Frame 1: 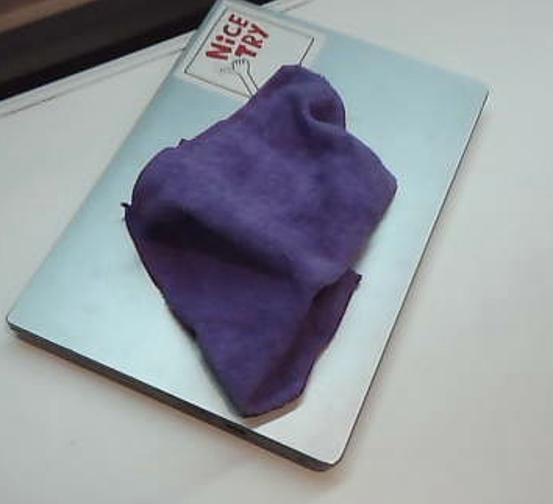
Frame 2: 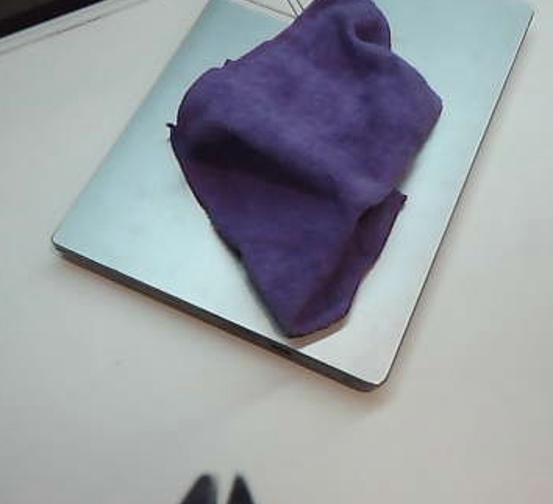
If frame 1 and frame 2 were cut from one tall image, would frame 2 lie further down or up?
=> Down
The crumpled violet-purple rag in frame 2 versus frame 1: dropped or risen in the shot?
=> Risen
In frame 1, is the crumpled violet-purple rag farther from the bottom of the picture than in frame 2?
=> No
